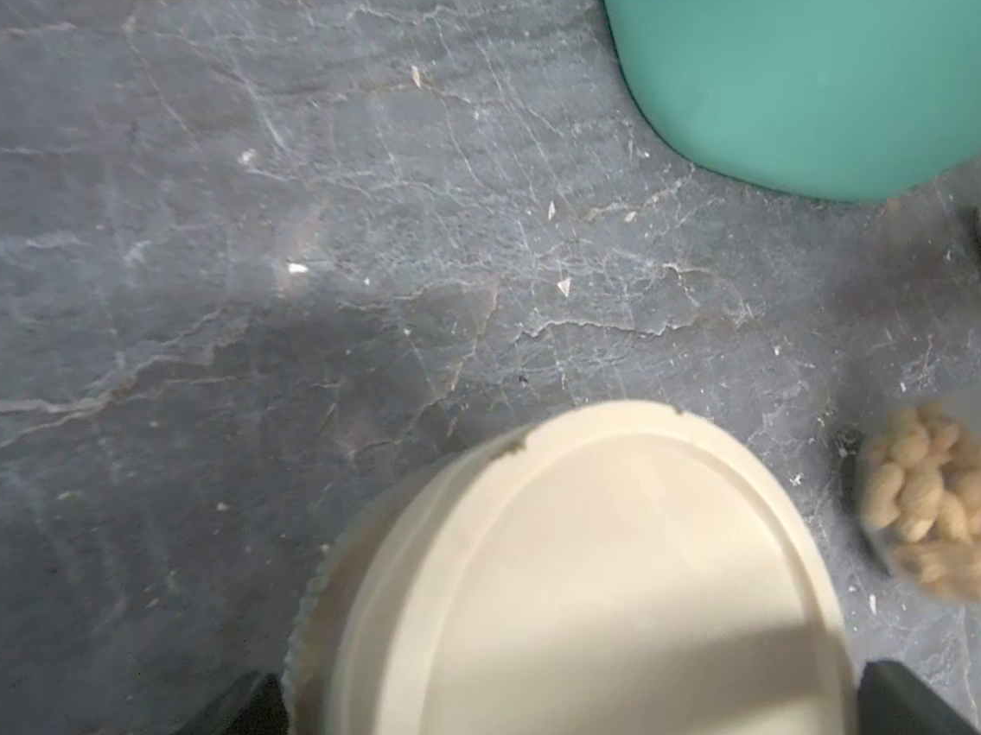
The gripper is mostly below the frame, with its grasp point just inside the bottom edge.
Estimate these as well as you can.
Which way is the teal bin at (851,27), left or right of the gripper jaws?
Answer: right
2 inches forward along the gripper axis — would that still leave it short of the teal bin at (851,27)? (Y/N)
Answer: Y
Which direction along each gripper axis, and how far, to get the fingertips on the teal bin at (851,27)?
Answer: right by 3.2 inches; up by 3.8 inches; forward by 4.9 inches
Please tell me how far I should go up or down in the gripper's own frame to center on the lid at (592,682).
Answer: up by 0.7 inches
